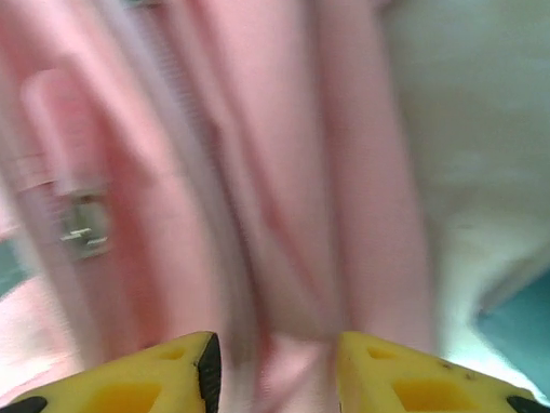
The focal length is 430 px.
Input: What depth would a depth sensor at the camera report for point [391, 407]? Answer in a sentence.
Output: From the viewpoint of this photo, point [391, 407] is 0.062 m away.
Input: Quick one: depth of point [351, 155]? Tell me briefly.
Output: The camera depth at point [351, 155] is 0.127 m.
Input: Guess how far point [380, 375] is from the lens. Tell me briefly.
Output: The depth of point [380, 375] is 0.071 m.
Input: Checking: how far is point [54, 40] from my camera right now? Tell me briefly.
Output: Along the camera's viewing axis, point [54, 40] is 0.100 m out.
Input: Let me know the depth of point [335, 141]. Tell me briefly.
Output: Point [335, 141] appears at a camera distance of 0.127 m.
